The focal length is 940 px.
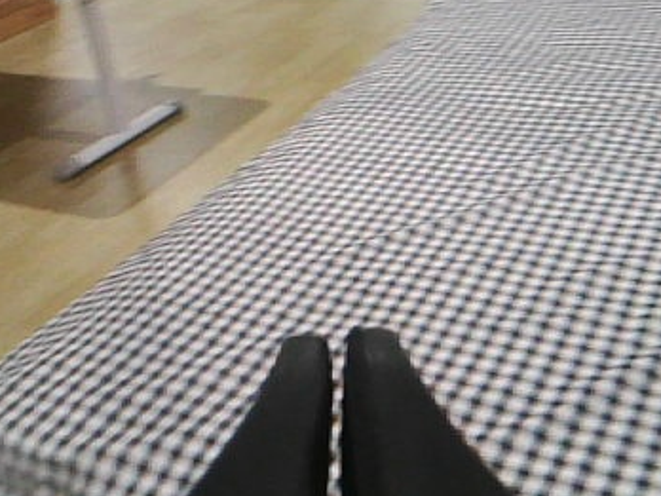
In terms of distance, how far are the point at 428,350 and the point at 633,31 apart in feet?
2.996

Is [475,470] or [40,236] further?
[40,236]

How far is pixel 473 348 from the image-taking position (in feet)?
2.771

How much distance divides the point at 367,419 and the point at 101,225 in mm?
2359

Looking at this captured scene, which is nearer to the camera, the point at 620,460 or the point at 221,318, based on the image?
the point at 620,460

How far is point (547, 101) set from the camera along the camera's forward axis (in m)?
1.322

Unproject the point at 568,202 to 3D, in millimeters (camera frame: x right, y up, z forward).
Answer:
(270, 52, 1065)

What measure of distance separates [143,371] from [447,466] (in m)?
0.847

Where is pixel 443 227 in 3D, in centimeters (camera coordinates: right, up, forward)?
(12.6, 2.3, 104.9)

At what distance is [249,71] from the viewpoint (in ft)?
10.482

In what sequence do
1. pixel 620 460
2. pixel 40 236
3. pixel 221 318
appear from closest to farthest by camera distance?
pixel 620 460
pixel 221 318
pixel 40 236

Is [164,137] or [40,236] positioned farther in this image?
[164,137]

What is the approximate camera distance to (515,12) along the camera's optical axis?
1.700 meters

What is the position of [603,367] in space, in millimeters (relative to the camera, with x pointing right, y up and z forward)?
(229, -100, 806)

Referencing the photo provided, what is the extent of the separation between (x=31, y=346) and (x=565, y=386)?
1.771 feet

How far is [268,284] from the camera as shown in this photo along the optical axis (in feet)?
3.275

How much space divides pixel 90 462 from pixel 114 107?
206.2cm

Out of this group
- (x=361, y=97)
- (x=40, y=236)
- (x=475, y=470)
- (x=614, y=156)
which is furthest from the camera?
(x=40, y=236)

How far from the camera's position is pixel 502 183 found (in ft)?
3.702

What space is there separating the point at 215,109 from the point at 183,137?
0.207m

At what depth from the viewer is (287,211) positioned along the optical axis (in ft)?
3.743

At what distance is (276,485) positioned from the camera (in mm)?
83

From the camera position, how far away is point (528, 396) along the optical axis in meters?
0.784
